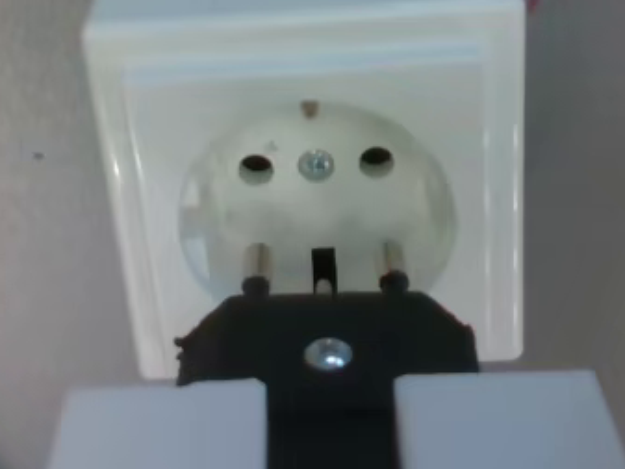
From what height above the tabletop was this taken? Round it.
7 inches
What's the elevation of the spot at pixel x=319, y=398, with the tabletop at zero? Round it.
4 inches
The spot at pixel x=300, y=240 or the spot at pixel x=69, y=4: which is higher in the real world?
the spot at pixel x=300, y=240
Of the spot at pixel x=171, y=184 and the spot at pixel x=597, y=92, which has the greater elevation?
the spot at pixel x=171, y=184
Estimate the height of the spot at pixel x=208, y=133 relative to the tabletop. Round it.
2 inches
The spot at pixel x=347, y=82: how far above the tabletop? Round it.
2 inches
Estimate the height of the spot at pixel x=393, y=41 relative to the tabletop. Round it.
2 inches
